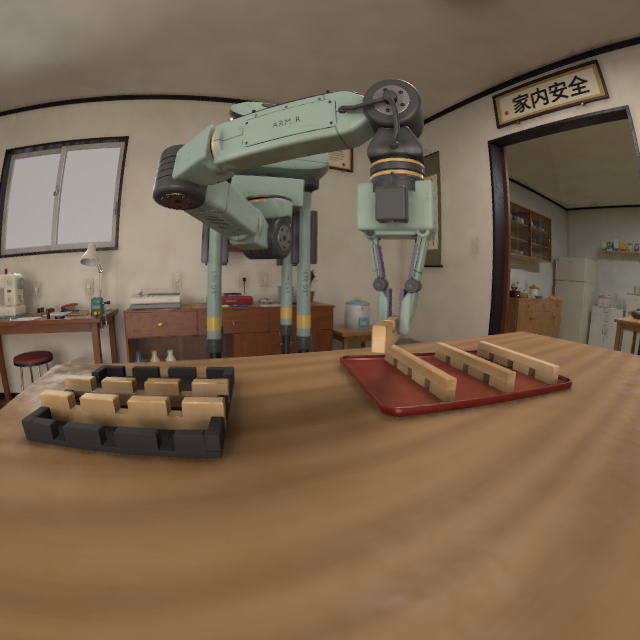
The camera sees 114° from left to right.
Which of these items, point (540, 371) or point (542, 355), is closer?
point (540, 371)

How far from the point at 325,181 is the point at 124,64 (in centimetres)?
186.3

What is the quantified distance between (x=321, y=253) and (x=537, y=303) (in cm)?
272.0

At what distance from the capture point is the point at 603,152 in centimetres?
203.9

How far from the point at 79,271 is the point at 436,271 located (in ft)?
9.148

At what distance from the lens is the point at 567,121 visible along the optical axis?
1.237 m

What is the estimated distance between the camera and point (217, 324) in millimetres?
917

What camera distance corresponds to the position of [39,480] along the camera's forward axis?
0.428ft

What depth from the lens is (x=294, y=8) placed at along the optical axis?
1127 mm

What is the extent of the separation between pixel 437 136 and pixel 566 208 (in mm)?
3906

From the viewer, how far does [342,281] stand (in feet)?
8.943

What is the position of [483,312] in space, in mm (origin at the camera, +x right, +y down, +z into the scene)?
(1155, -53, 2071)

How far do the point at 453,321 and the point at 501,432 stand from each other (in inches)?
90.50

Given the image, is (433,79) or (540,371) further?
(433,79)

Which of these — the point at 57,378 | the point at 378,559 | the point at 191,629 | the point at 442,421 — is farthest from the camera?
the point at 57,378

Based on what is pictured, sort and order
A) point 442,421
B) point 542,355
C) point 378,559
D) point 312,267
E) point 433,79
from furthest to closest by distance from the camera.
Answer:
point 312,267, point 433,79, point 542,355, point 442,421, point 378,559

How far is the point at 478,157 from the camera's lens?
1954 mm

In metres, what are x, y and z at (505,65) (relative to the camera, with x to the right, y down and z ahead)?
(1.204, -1.651, 1.371)

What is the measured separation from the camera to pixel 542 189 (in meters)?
3.663

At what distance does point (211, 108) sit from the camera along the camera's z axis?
6.799ft

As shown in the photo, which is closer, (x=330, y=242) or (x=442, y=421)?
(x=442, y=421)

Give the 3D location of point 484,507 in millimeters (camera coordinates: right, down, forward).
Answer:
(93, 106, 144)

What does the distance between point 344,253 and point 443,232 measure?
2.799ft
